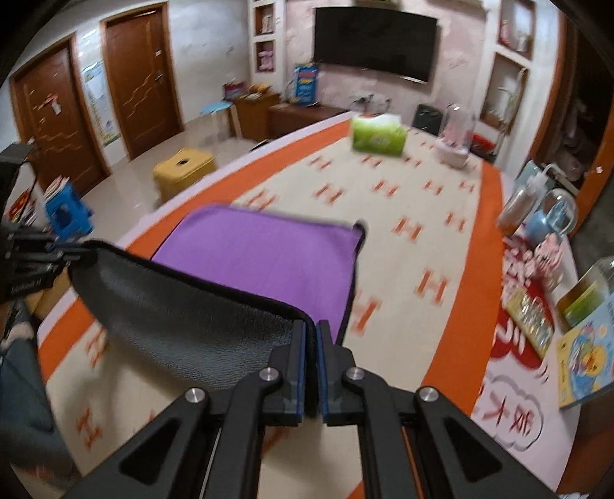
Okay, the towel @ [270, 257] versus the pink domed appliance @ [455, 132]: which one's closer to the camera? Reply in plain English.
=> Comparing the towel @ [270, 257] with the pink domed appliance @ [455, 132], the nearer to the camera is the towel.
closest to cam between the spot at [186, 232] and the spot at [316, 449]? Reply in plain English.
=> The nearer to the camera, of the spot at [186, 232] and the spot at [316, 449], is the spot at [316, 449].
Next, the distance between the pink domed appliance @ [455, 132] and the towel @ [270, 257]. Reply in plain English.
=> The 3D distance between the pink domed appliance @ [455, 132] and the towel @ [270, 257] comes to 585 millimetres.
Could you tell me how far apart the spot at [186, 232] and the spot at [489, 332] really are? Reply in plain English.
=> The real-world distance between the spot at [186, 232] and the spot at [489, 332] is approximately 466 millimetres.
